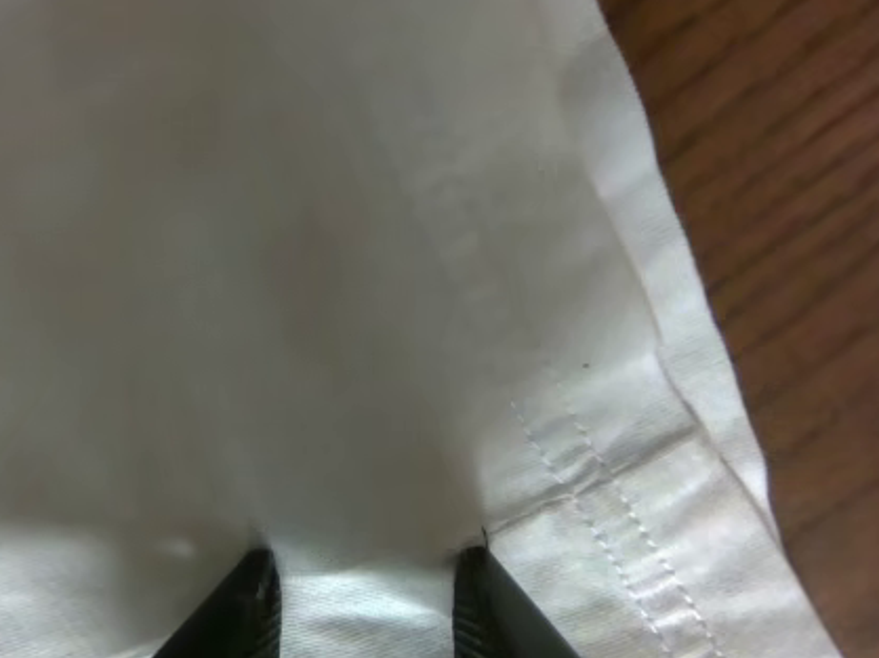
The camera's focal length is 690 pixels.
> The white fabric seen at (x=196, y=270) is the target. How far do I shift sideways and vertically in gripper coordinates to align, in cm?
left by 2.0, up by 4.6
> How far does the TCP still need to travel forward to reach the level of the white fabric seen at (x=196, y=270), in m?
0.008
